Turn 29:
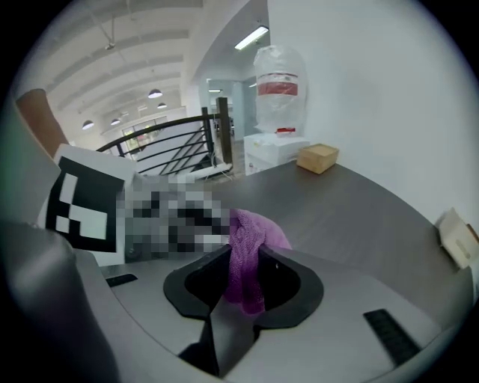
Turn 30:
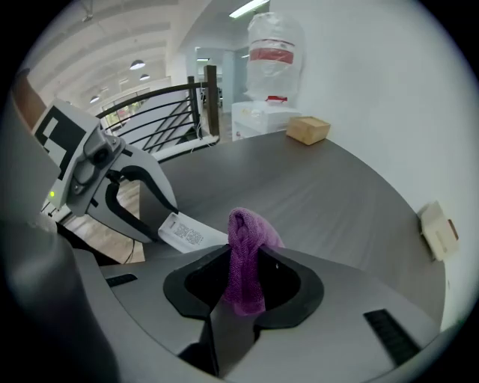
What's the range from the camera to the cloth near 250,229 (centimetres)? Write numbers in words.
Ten centimetres.
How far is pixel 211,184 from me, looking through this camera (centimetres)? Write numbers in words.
Twenty-four centimetres.
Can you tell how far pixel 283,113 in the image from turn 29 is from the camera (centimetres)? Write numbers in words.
Forty-six centimetres.
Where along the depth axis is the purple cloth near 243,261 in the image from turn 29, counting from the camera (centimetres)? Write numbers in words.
Nine centimetres.
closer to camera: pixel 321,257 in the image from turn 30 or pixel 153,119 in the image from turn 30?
Pixel 321,257 in the image from turn 30.
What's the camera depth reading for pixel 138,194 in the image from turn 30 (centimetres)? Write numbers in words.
Twenty centimetres.
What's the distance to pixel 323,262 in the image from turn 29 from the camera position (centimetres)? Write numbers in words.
Sixteen centimetres.
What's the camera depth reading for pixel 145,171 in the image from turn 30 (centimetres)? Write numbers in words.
Eleven centimetres.
